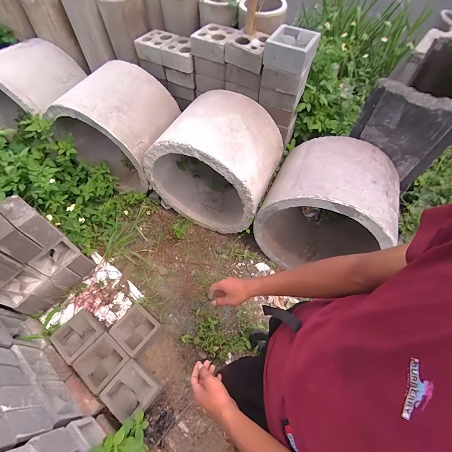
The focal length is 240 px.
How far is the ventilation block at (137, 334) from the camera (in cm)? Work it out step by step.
Opposite edges: (151, 314), (120, 346)
Actual size: about 24.6 cm
Size in the image = sqrt((151 - 120)^2 + (346 - 314)^2) = 45 px
Distance from the camera = focal length * actual size / size in the image = 240 * 24.6 / 45 = 131.2 cm
